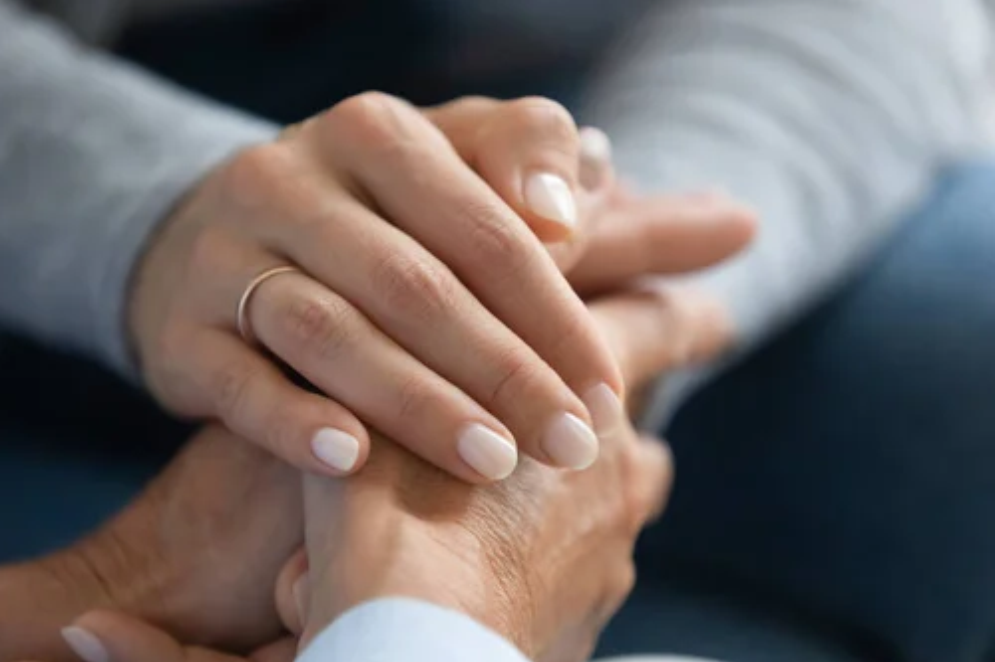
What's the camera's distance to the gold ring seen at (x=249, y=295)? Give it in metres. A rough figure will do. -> 0.56 m
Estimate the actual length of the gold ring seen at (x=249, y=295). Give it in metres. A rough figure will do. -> 0.02 m
